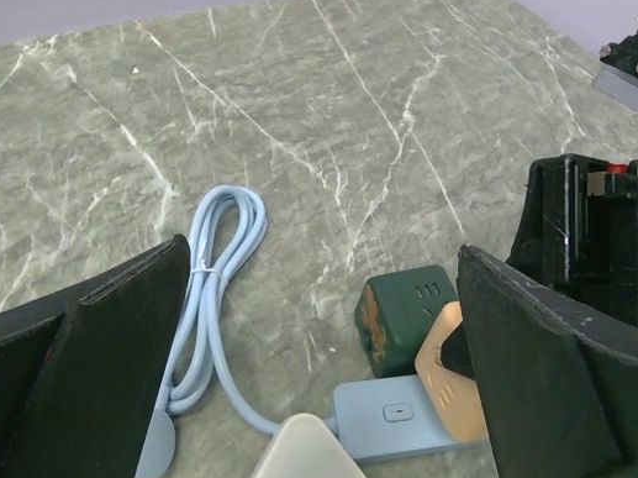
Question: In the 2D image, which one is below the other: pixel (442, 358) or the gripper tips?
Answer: pixel (442, 358)

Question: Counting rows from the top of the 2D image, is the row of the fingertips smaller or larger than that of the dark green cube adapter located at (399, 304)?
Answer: smaller

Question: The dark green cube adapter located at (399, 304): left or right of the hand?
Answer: right

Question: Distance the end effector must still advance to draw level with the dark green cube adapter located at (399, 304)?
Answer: 2.5 in

